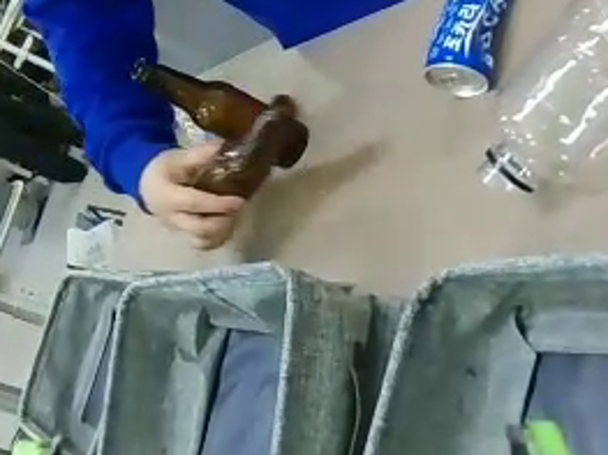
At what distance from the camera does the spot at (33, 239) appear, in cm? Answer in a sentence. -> The spot at (33, 239) sits 479.6cm from the camera.
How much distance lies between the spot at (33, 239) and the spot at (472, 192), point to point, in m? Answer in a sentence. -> As the crow flies, the spot at (33, 239) to the spot at (472, 192) is 4.527m.
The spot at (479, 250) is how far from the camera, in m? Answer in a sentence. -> The spot at (479, 250) has a depth from the camera of 0.592m.
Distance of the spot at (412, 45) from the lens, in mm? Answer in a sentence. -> In this image, the depth of the spot at (412, 45) is roughly 762mm.
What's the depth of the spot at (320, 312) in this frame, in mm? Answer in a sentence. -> Measured from the camera, the spot at (320, 312) is 574mm away.
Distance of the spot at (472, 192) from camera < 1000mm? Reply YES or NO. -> YES.
